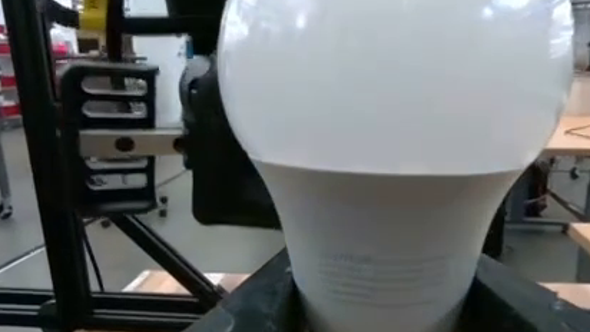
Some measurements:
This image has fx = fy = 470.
<question>camera to the spot at pixel (506, 222) distance pls
Use centimeters.</question>
<answer>The depth is 255.9 cm.</answer>
<question>Quick one: the spot at pixel (224, 266) nearer the lens than the spot at pixel (413, 274)?</question>
<answer>nope</answer>
<question>How much extra distance from the camera does the spot at pixel (82, 321) have compared with the spot at pixel (76, 171)? Use centimeters.</question>
<answer>Close to 43.8 cm.</answer>
